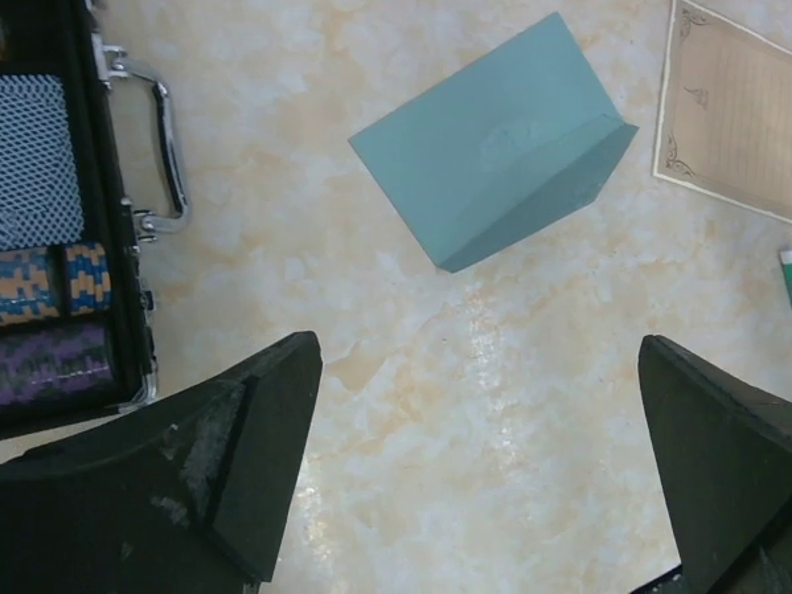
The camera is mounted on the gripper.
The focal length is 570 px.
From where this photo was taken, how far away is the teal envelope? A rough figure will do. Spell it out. eighteen inches
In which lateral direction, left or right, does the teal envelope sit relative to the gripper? right
